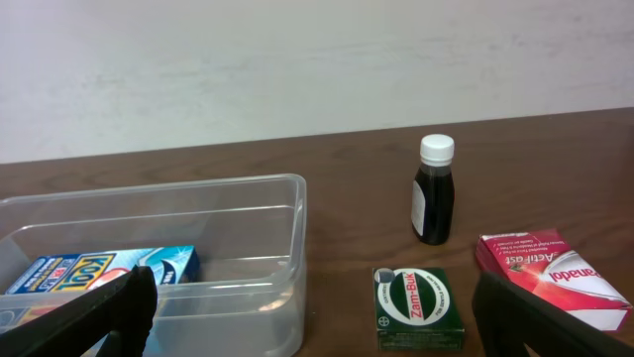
**Question:** Which should be considered closer to the gripper's fingertips, the container at (228, 315) or the green Zam-Buk box at (419, 323)? Answer in JSON.
**Answer:** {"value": "container"}

**Question:** The green Zam-Buk box at (419, 323) doesn't move. Which direction in the frame, up or down, does the white cap at (437, 143) have to travel to reach it? Answer in JSON.
**Answer:** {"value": "down"}

**Question:** to line up with the white cap at (437, 143), should the gripper go left or right? Answer in JSON.
**Answer:** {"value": "right"}

**Question:** In the camera image, which side of the bottle is the gripper on: left or right? Answer in JSON.
**Answer:** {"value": "left"}

**Question:** To put the white cap at (437, 143) at the bottle, which way in the frame must it move? Answer with up or down. Answer in JSON.
**Answer:** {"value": "down"}

